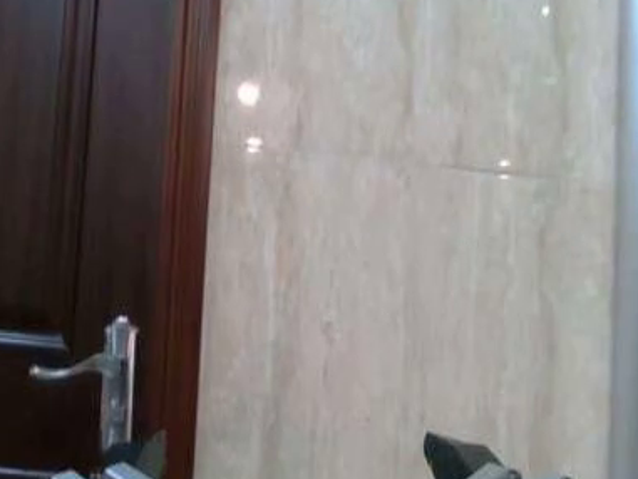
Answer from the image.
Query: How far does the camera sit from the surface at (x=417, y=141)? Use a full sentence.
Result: Measured from the camera, the surface at (x=417, y=141) is 69.6 cm away.
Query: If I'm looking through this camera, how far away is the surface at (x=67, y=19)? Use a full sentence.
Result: From the lens, the surface at (x=67, y=19) is about 74.7 cm away.
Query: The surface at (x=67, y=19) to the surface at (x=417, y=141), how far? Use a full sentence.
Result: The actual distance between the surface at (x=67, y=19) and the surface at (x=417, y=141) is close to 50.6 cm.
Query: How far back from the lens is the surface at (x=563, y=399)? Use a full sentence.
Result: The z-distance from the camera to the surface at (x=563, y=399) is 68.7 cm.
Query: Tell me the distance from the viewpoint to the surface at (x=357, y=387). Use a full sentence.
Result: Measured from the camera, the surface at (x=357, y=387) is 65.5 cm away.
